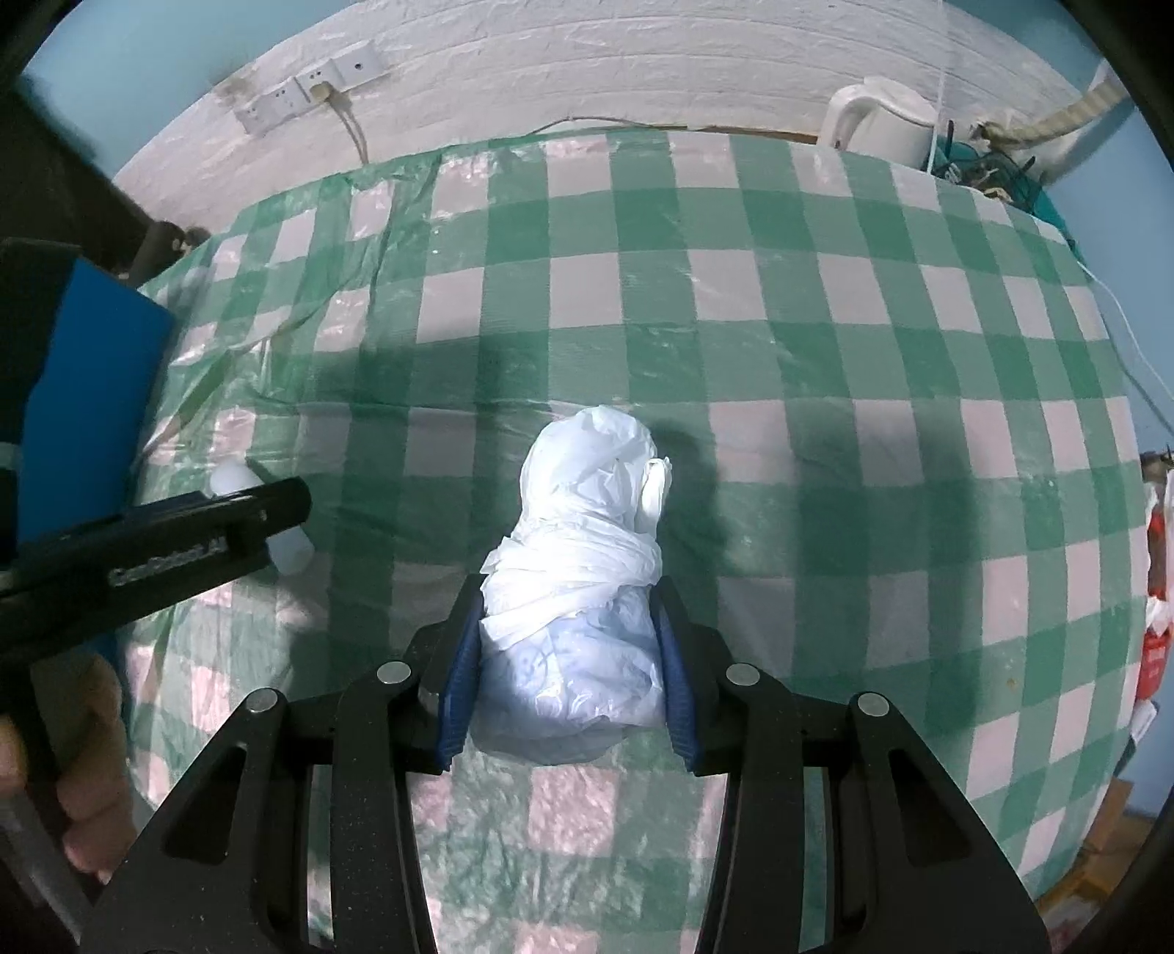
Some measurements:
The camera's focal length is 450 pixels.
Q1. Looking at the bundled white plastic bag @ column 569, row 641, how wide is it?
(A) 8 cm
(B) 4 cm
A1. (B) 4 cm

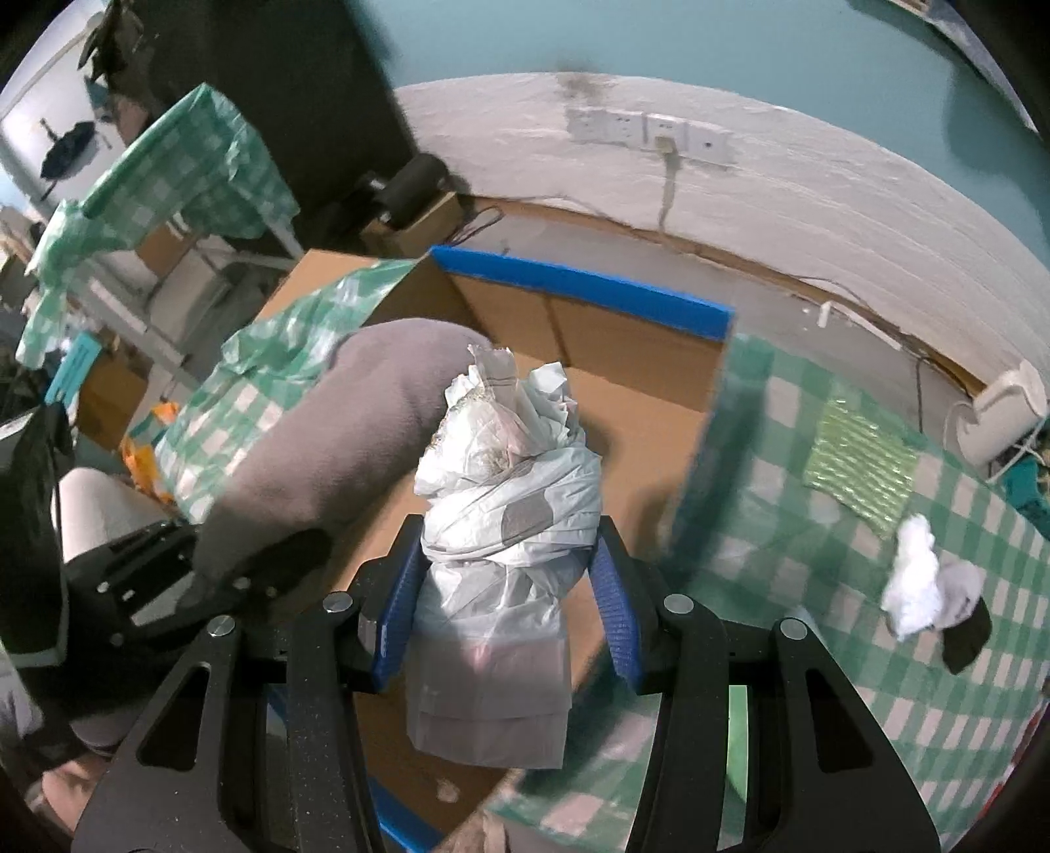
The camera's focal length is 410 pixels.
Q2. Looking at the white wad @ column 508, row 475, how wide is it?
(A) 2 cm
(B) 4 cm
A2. (B) 4 cm

